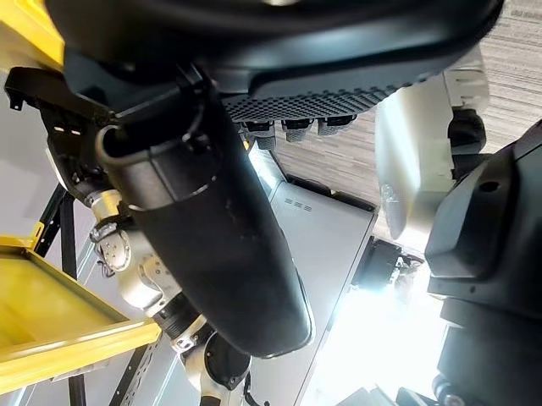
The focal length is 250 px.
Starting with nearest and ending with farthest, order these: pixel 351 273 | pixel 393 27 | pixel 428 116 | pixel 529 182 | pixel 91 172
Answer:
pixel 393 27 → pixel 529 182 → pixel 428 116 → pixel 91 172 → pixel 351 273

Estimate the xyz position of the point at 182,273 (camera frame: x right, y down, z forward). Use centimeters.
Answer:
(-2.5, 1.8, 7.1)

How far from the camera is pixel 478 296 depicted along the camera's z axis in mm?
127

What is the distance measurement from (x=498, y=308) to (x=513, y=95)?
0.738 m

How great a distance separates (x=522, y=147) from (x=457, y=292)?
80 millimetres

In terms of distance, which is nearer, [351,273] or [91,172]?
[91,172]

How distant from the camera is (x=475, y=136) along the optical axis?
224 mm

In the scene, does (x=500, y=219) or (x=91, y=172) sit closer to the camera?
(x=500, y=219)

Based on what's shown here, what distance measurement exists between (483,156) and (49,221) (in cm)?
86.0

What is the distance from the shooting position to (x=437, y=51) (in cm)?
4.7

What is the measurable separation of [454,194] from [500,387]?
3.98 inches

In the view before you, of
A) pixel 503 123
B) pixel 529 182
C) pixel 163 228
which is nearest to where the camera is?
pixel 163 228

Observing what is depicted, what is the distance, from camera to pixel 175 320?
313 millimetres

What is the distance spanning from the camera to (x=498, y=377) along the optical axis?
0.111 metres

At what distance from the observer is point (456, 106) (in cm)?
23.1

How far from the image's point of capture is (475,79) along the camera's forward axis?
232mm

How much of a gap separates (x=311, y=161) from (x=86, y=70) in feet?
4.804

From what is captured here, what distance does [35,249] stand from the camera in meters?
0.633

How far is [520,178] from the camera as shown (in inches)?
4.80

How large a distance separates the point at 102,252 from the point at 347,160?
1.153m

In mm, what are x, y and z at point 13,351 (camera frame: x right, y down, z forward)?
(-316, 173, 303)

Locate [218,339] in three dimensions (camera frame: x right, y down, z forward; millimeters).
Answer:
(-66, 156, 307)

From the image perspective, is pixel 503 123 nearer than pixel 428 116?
No
